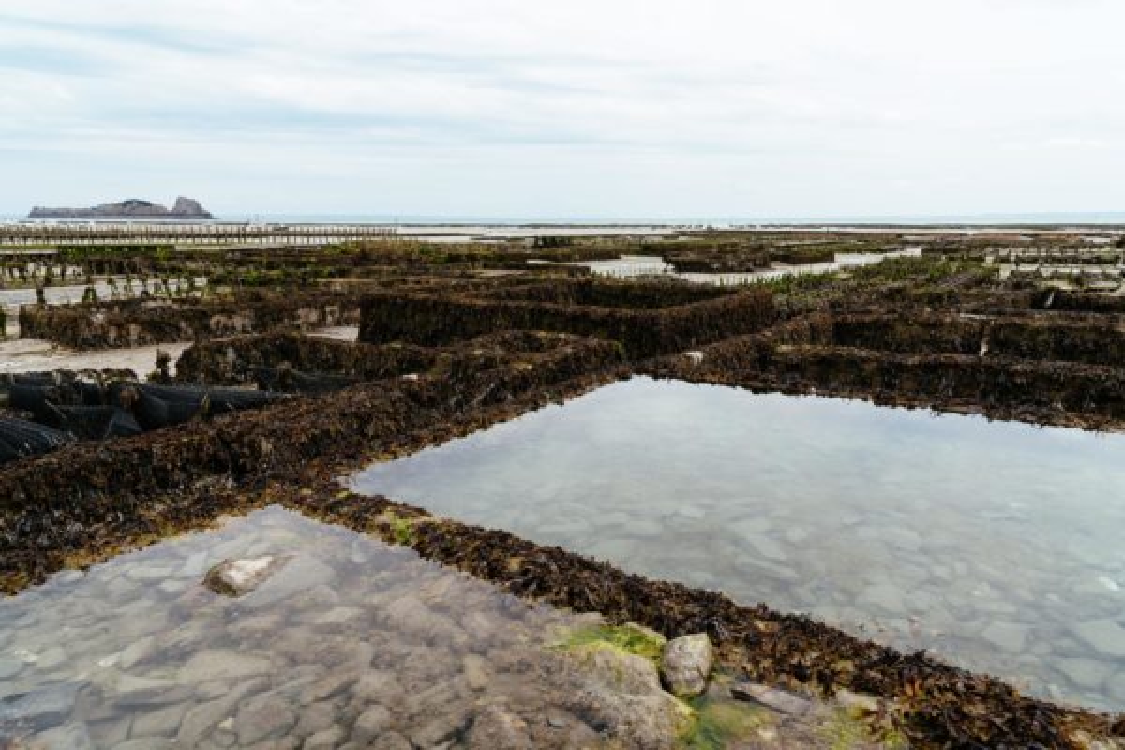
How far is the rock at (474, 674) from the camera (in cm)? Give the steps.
Edges: (469, 654), (479, 689)
Actual span ≈ 19.1 cm
Apparent span = √((479 − 469)² + (689 − 654)²) = 36 px
Focal length ≈ 770 px
Depth = focal length × actual span ÷ apparent span = 770 × 19.1 ÷ 36 = 408.5 cm
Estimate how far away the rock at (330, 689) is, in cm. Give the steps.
Edges: (304, 698), (356, 674)
Actual span ≈ 29.4 cm
Apparent span = √((356 − 304)² + (698 − 674)²) = 57 px
Depth = focal length × actual span ÷ apparent span = 770 × 29.4 ÷ 57 = 397.2 cm
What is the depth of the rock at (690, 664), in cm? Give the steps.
Edges: (686, 634), (686, 697)
Actual span ≈ 32.2 cm
Apparent span = 697 − 634 = 63 px
Depth = focal length × actual span ÷ apparent span = 770 × 32.2 ÷ 63 = 393.6 cm
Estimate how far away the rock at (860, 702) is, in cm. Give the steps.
Edges: (835, 695), (879, 707)
Actual span ≈ 22.0 cm
Apparent span = √((879 − 835)² + (707 − 695)²) = 46 px
Depth = focal length × actual span ÷ apparent span = 770 × 22.0 ÷ 46 = 368.3 cm
